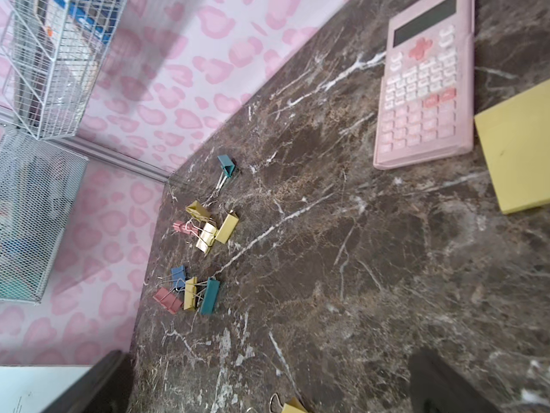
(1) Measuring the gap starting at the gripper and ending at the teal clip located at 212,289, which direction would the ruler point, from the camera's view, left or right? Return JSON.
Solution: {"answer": "left"}
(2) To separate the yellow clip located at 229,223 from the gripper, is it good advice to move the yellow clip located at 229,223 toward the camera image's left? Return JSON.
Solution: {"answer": "yes"}
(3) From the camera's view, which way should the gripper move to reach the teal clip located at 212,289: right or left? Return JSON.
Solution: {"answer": "left"}
